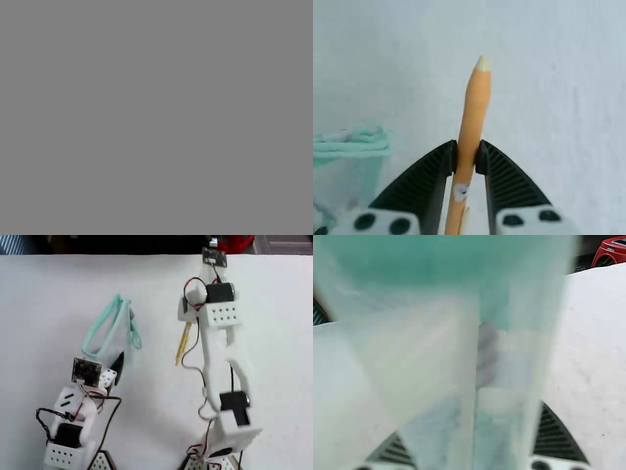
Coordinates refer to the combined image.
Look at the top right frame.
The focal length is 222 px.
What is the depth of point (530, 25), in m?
0.23
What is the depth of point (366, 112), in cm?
26.7
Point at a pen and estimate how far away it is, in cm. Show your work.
Position in the image: (472, 118)
Endpoints: (457, 144), (478, 147)
Apparent span = sqrt((478 - 457)^2 + (147 - 144)^2) = 21 px
Actual span: about 1.2 cm
Depth = focal length * actual span / apparent span = 222 * 1.2 / 21 = 12.7 cm
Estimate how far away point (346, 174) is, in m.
0.28
